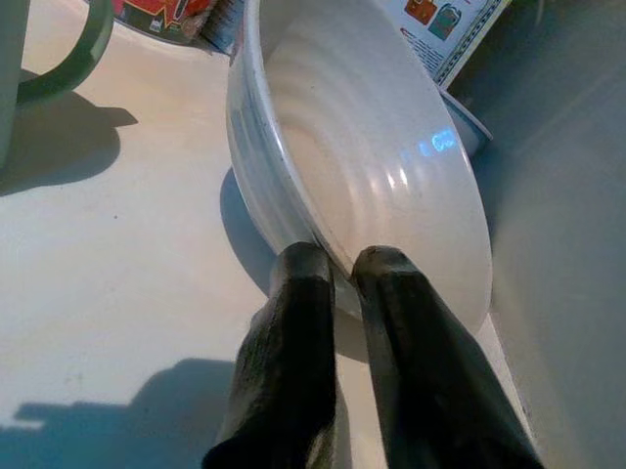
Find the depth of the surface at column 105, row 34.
That's 14.5 cm.
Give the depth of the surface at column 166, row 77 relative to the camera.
The camera is 26.6 cm from the surface at column 166, row 77.
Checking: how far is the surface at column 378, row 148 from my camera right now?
That's 21.8 cm.
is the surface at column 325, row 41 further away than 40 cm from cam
No
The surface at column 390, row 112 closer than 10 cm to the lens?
No
